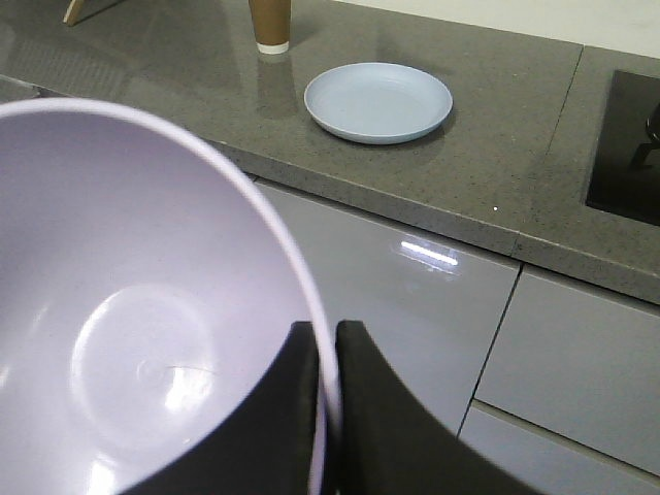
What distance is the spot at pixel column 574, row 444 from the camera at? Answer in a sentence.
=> The spot at pixel column 574, row 444 is at a depth of 31.7 in.
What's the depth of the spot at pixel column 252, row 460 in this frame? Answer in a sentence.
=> The z-distance from the camera to the spot at pixel column 252, row 460 is 2.5 in.
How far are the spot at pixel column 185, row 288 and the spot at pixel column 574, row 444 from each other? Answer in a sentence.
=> The spot at pixel column 185, row 288 and the spot at pixel column 574, row 444 are 33.0 in apart.
